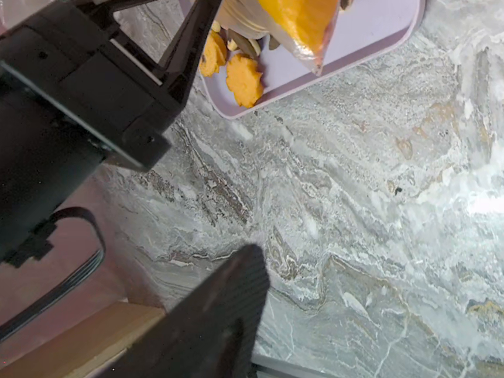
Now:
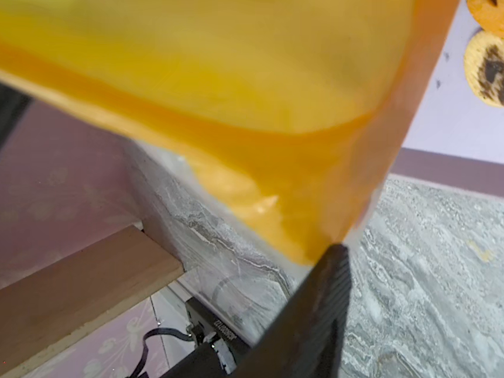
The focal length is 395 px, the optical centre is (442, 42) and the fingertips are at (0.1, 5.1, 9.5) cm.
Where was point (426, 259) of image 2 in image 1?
[334, 155]
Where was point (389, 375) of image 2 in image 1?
[331, 283]
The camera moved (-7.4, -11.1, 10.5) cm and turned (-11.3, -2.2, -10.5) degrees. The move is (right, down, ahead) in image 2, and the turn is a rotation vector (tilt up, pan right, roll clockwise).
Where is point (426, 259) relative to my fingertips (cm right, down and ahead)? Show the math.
In image 1: (334, 155)
Lens distortion: small
Without the rotation = (334, 155) rotated by (11.3, 2.2, 10.5) degrees = (342, 55)
Shift in y = 55 - 259 = -204 px
Pixels from centre = 55 - 42 = 13 px
Depth = (focal length · move down - pixels from centre · move ahead) / shift = (395 · (-11.1) - 13 · 10.5) / (-204) = (-4384.5 - 136.5) / (-204) = -4521 / (-204) = 22.2 cm
Right of the camera ≈ -0.9 cm
Down from the camera ≈ 11.4 cm
Offset = (right, down, depth) - fingertips = (-0.9, 11.4, 22.2) - (0.1, 5.1, 9.5) = (-1.0, 6.3, 12.7) cm
If I closed now, would that point be between the fingertips? no
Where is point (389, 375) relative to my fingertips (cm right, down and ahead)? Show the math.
In image 1: (331, 283)
Lens distortion: small
Without the rotation = (331, 283) rotated by (11.3, 2.2, 10.5) degrees = (325, 165)
Shift in y = 165 - 375 = -210 px
Pixels from centre = 165 - 42 = 123 px
Depth = (focal length · move down - pixels from centre · move ahead) / shift = (395 · (-11.1) - 123 · 10.5) / (-210) = (-4384.5 - 1291.5) / (-210) = -5676 / (-210) = 27.0 cm
Right of the camera ≈ -3.7 cm
Down from the camera ≈ 21.3 cm
Offset = (right, down, depth) - fingertips = (-3.7, 21.3, 27.0) - (0.1, 5.1, 9.5) = (-3.8, 16.2, 17.5) cm
If I closed now, would that point be between the fingertips? no
